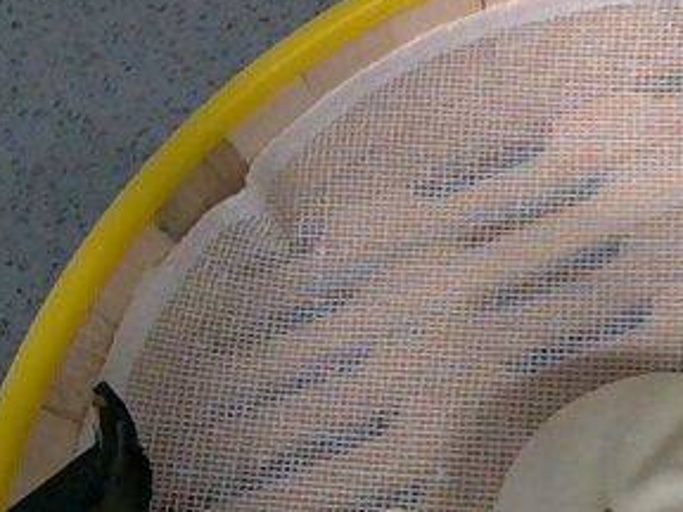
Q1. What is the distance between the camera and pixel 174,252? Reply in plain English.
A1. The camera sees pixel 174,252 at a depth of 16.8 cm.

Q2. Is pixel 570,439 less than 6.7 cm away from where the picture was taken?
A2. no

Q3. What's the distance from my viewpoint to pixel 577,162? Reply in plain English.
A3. Looking through the camera, pixel 577,162 is about 17.9 cm away.

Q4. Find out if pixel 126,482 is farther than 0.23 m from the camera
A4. no

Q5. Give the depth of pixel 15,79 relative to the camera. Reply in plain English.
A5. Measured from the camera, pixel 15,79 is 27.2 cm away.

